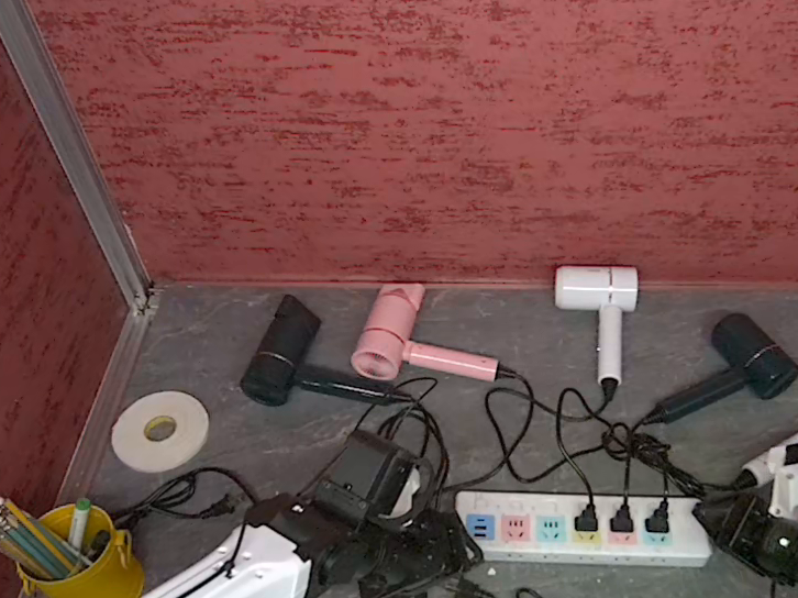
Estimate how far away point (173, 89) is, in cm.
100.5
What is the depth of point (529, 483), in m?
1.023
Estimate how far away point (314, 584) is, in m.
0.610
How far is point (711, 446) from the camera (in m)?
1.053
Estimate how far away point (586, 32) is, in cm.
93.7
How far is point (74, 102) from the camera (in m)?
1.017
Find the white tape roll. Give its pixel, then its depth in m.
(159, 431), 1.058 m
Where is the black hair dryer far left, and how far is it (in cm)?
(275, 371), 106.6 cm
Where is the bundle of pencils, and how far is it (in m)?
(2, 523), 0.781 m
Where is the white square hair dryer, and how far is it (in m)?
(610, 290), 1.155 m
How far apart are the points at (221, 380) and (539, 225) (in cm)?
50.4
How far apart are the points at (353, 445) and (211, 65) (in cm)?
56.9
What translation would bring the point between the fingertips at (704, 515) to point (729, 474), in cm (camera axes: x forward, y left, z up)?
8.5, -5.6, 3.6
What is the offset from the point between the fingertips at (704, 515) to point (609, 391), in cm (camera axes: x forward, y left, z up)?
16.1, 8.6, 14.0
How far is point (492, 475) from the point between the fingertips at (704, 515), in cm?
26.4
